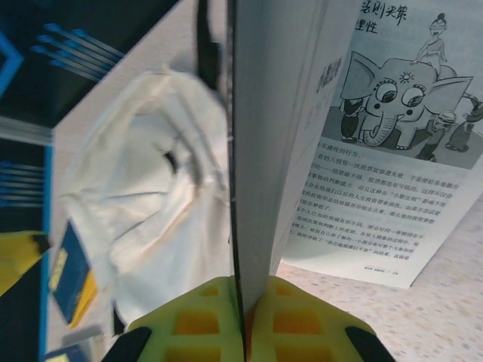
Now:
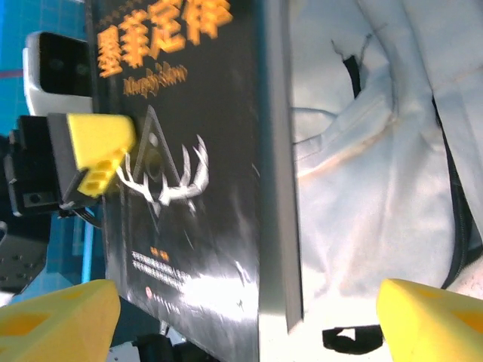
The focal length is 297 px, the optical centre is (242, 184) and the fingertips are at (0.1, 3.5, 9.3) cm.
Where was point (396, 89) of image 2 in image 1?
[198, 169]
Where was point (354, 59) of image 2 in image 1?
[169, 153]
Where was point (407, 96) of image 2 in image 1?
[204, 173]
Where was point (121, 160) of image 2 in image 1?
out of view
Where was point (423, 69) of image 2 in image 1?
[209, 156]
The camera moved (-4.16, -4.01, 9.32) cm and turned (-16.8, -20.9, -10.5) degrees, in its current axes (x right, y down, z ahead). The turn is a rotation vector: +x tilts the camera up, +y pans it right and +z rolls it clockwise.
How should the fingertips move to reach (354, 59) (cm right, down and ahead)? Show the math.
Match in image 1: (169, 153)
Lens distortion: small
With the camera's turn undone = (169, 153) rotated by (16.8, 20.9, 10.5) degrees = (294, 57)
Shift in x = 294 - 354 = -60 px
Pixels from centre = 294 - 242 = 52 px
Depth = (focal length * move right - pixels from centre * move ahead) / shift = (297 * (-4.16) - 52 * 9.32) / (-60) = (-1235.52 - 484.64) / (-60) = -1720.16 / (-60) = 28.7 cm
Right of the camera = (x - centre x) * depth / focal length = (354 - 242) * 28.7 / 297 = 10.8 cm
Down from the camera = (y - centre y) * depth / focal length = (59 - 184) * 28.7 / 297 = -12.1 cm
Offset = (right, down, depth) - fingertips = (10.8, -12.1, 28.7) - (0.1, 3.5, 9.3) = (10.7, -15.6, 19.4) cm
Is that point where the fingertips would close? no
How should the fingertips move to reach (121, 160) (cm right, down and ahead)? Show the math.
Match in image 1: out of view, so can't triangulate
Estimated depth ≈ 18.4 cm
Right of the camera = (x - centre x) * depth / focal length = (121 - 242) * 18.4 / 297 = -7.5 cm
Down from the camera = (y - centre y) * depth / focal length = (160 - 184) * 18.4 / 297 = -1.5 cm
Offset = (right, down, depth) - fingertips = (-7.5, -1.5, 18.4) - (0.1, 3.5, 9.3) = (-7.6, -5.0, 9.1) cm
Is that point where the fingertips would close? no
